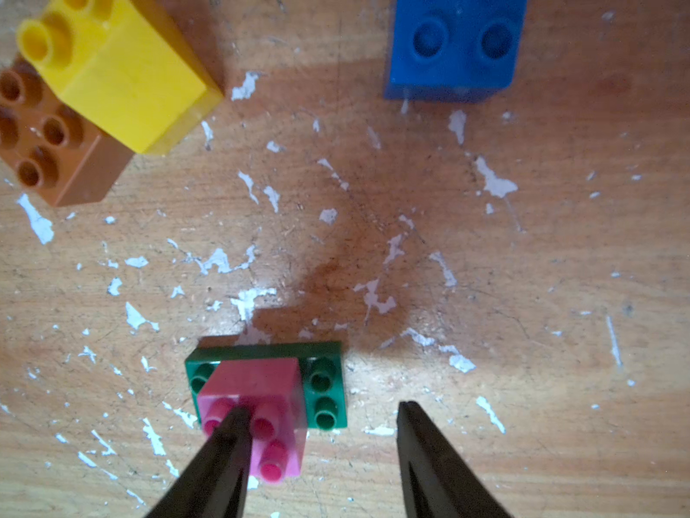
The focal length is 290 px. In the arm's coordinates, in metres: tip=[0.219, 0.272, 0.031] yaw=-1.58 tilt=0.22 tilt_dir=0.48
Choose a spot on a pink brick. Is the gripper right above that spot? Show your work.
Pink brick: at (253, 382)
Going straight down, the gripper lands at: (328, 393)
Error right in the picture ≈ -0.025 m
Error up in the picture ≈ 0.010 m
Picture right, in the arm's axes = (cos(yaw), sin(yaw)) = (cos(-1.58), sin(-1.58)) = (-0.009, -1.000)
Picture up, in the arm's axes = (-sin(yaw), cos(yaw)) = (1.000, -0.009)
Move = error right * picture right + error up * picture up = -0.025 * (-0.009, -1.000) + 0.010 * (1.000, -0.009) = (0.010, 0.025) m
Target = tip + move = (0.219, 0.272) + (0.010, 0.025) = (0.229, 0.297) m
Distance to move = sqrt(0.010^2 + 0.025^2) = 0.027 m
Lined up (within 0.02 m)? 0.027 >= 0.02, so no
